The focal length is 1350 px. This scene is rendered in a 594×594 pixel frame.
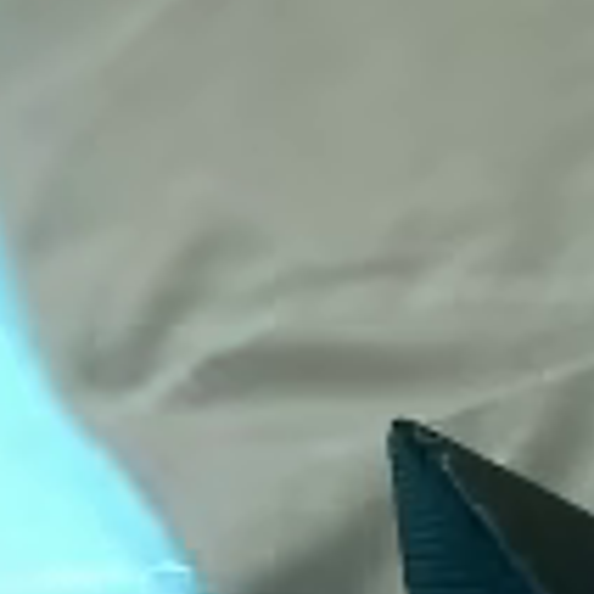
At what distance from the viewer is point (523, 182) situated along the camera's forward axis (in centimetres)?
31.4

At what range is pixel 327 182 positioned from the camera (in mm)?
287

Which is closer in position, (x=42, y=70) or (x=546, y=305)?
(x=42, y=70)

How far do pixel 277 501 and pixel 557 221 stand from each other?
0.314ft

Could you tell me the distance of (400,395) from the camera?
33.1 cm

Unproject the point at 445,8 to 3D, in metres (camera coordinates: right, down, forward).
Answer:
(0.030, -0.058, 0.275)

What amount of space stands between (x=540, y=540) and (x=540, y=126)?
0.219 metres

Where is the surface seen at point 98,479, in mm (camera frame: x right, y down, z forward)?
(-46, 42, 311)

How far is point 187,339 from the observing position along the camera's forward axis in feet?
0.961

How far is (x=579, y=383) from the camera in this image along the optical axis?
360 mm

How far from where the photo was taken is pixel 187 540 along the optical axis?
13.20 inches

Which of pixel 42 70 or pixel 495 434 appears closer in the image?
pixel 42 70

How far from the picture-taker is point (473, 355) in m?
0.337

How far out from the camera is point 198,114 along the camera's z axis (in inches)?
10.30

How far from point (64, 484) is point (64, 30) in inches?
4.54

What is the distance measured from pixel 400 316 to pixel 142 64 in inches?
3.94

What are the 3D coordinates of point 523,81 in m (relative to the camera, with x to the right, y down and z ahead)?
(0.048, -0.046, 0.296)

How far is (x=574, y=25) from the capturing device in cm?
29.2

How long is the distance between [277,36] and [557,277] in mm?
111
